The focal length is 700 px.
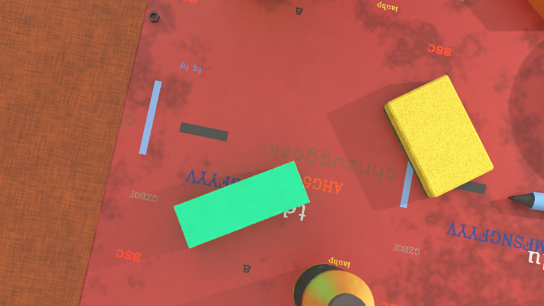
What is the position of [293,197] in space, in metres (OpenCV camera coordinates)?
(0.020, 0.040, 0.646)

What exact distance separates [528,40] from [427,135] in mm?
155

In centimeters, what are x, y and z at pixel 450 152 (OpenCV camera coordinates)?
(17.1, 0.0, 67.7)

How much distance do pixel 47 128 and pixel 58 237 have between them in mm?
201

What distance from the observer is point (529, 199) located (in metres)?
0.688

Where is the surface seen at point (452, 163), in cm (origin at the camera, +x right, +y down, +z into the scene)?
(17.3, 1.0, 67.6)

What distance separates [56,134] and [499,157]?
864 millimetres

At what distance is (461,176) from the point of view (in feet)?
2.215

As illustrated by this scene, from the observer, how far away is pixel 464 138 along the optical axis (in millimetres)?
679

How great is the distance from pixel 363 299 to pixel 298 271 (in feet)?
0.463

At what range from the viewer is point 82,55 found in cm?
131.6

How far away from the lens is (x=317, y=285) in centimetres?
56.5

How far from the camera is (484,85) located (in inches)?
28.04

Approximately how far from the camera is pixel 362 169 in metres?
0.698

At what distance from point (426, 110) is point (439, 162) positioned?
0.051 m

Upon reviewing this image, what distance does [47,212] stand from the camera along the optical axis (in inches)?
50.57

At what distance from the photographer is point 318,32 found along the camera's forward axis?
2.328ft

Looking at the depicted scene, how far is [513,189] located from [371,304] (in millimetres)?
229
